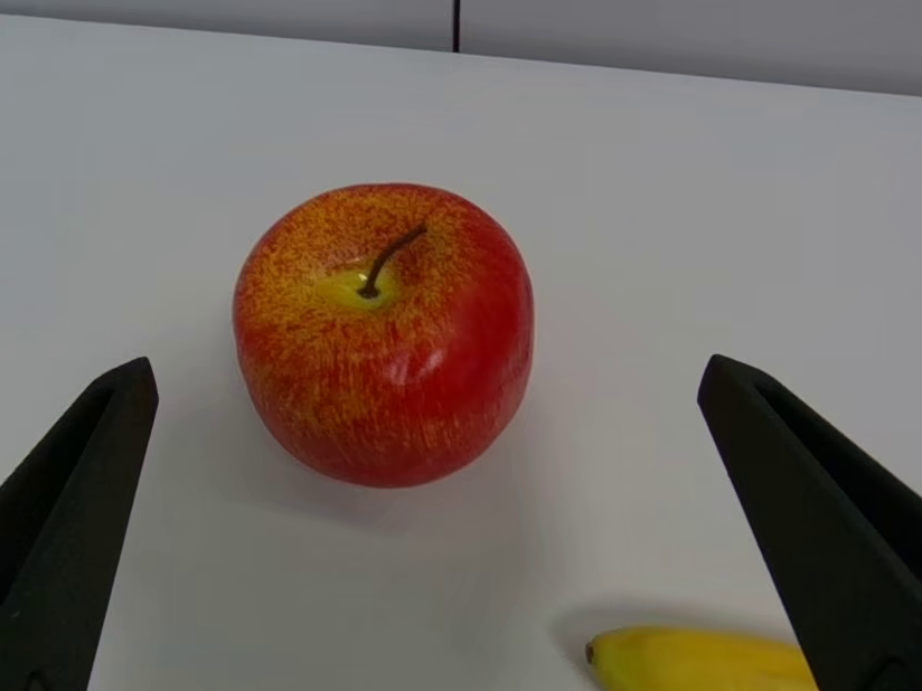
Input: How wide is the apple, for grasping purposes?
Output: 75mm
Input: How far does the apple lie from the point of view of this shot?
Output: 168mm
